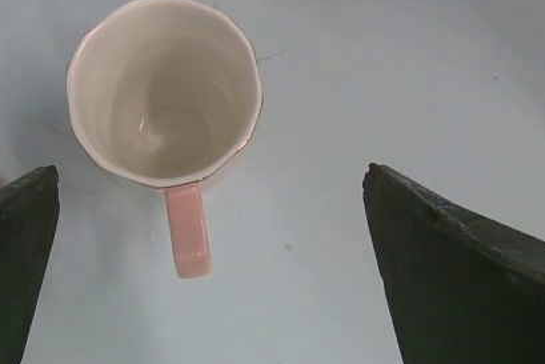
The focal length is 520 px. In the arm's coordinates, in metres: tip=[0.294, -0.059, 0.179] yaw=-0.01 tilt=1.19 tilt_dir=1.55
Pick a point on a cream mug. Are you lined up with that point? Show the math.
Cream mug: pixel (164, 79)
Going straight down, the gripper lands at: (212, 234)
Offset right in the picture ~ -0.027 m
Offset up in the picture ~ 0.081 m
Picture right, in the arm's axes = (cos(yaw), sin(yaw)) = (cos(-0.01), sin(-0.01)) = (1.000, -0.010)
Picture up, in the arm's axes = (-sin(yaw), cos(yaw)) = (0.010, 1.000)
Move = offset right * picture right + offset up * picture up = -0.027 * (1.000, -0.010) + 0.081 * (0.010, 1.000) = (-0.026, 0.081) m
Goal = tip + move = (0.294, -0.059) + (-0.026, 0.081) = (0.268, 0.022) m
Length of the move = sqrt((-0.026)**2 + 0.081**2) = 0.085 m
Lined up (within 0.02 m)? 0.085 >= 0.02, so no
